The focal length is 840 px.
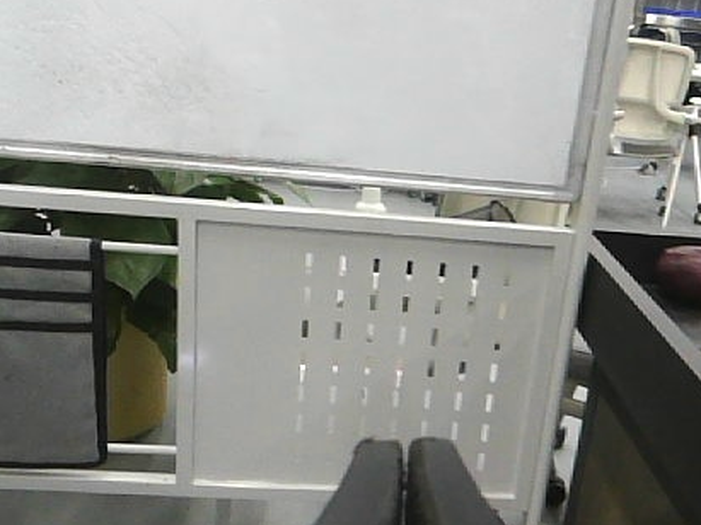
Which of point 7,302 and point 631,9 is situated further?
point 7,302

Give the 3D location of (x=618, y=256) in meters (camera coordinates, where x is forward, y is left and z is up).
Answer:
(1.063, -0.342, 0.008)

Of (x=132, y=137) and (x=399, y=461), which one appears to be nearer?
(x=399, y=461)

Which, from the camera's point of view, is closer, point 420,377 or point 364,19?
point 364,19

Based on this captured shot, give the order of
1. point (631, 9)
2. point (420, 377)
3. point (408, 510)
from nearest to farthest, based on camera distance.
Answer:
point (408, 510) < point (631, 9) < point (420, 377)

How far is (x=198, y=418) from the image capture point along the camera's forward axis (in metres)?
1.050

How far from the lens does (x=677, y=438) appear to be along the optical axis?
2.334 ft

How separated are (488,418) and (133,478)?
0.447 meters

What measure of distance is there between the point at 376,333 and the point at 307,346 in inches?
3.30

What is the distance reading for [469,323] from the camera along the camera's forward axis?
1011mm

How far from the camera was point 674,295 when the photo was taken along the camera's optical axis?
102.9 cm

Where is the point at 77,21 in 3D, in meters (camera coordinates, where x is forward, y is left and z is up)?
(0.894, 0.275, 0.245)

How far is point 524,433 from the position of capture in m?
1.057

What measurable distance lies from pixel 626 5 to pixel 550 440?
1.676 feet

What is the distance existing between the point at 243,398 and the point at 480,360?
294mm

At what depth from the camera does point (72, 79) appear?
3.000ft

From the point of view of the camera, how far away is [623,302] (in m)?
0.863

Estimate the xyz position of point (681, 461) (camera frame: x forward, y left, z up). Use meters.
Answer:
(0.705, -0.283, -0.170)

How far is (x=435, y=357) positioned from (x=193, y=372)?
292mm

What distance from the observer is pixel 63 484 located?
3.489ft

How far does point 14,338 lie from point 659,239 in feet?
2.589

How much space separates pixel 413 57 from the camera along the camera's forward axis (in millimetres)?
909

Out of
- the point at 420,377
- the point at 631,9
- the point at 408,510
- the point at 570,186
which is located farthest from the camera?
the point at 420,377
